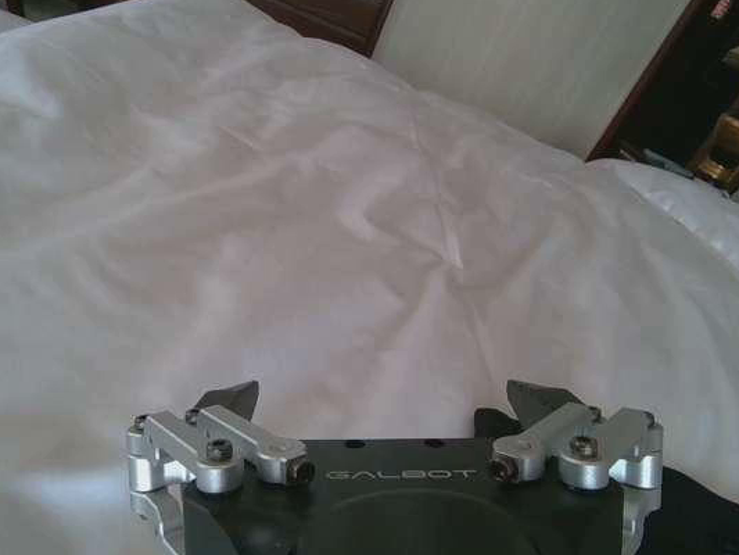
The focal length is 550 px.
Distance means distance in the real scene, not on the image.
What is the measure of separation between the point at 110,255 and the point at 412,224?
0.31 m

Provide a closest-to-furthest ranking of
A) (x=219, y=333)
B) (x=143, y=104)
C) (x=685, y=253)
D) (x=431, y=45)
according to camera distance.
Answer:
(x=219, y=333) → (x=143, y=104) → (x=685, y=253) → (x=431, y=45)

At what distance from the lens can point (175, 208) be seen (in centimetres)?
39.3

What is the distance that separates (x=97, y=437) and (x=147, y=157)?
29.1 cm

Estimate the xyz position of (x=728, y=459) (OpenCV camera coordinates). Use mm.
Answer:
(282, 143, 437)

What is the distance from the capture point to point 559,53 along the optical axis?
10.263 feet

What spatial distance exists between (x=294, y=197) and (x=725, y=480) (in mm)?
410

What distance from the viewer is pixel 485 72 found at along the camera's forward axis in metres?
3.17

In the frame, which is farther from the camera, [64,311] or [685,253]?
[685,253]

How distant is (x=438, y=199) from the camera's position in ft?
2.09

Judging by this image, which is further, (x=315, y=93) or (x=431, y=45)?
(x=431, y=45)

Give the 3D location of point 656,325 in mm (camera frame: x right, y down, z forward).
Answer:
(313, 52, 604)

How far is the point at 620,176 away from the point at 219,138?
1158 mm

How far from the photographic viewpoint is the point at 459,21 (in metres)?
3.01

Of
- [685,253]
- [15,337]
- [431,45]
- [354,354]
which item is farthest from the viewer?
[431,45]

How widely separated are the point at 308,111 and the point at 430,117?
1.058 feet

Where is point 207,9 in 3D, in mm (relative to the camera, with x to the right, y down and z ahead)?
(-290, -481, 958)

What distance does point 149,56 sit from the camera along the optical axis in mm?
648

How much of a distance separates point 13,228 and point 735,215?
49.10 inches

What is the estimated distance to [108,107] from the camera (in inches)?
19.46

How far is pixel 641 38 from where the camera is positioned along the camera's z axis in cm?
310.4

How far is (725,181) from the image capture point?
7.039ft

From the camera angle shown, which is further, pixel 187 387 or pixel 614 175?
pixel 614 175
